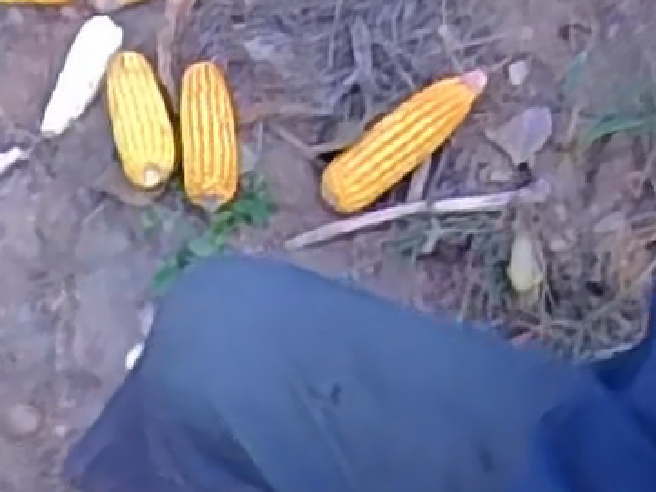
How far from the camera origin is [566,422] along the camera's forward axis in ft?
1.517

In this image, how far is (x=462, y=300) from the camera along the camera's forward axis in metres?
1.140

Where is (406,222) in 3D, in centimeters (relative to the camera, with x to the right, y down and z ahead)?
(7.0, -2.2, 118.8)

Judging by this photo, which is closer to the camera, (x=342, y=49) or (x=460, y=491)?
(x=460, y=491)

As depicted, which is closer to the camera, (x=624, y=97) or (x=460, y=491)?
(x=460, y=491)

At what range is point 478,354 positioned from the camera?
0.606 metres

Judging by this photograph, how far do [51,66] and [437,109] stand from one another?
432 millimetres

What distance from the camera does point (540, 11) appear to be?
1313 mm

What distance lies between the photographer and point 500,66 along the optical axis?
4.227 ft

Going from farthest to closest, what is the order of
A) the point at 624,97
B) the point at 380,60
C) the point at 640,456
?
the point at 380,60, the point at 624,97, the point at 640,456

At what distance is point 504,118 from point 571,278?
0.676 feet

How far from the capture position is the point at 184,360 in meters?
0.613

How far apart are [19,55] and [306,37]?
315mm

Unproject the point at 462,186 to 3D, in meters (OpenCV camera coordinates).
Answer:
(0.123, -0.055, 1.203)

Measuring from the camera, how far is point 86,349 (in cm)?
120.7

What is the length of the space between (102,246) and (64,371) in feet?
0.427

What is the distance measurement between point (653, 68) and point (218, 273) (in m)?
0.673

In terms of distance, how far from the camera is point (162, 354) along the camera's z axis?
62.5cm

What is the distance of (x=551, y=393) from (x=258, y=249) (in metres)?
0.661

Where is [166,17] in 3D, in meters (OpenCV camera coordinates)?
(-0.176, -0.249, 1.398)

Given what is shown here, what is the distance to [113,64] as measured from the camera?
4.395 ft

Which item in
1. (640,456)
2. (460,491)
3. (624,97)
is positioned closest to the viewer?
(640,456)

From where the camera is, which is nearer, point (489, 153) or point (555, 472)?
point (555, 472)
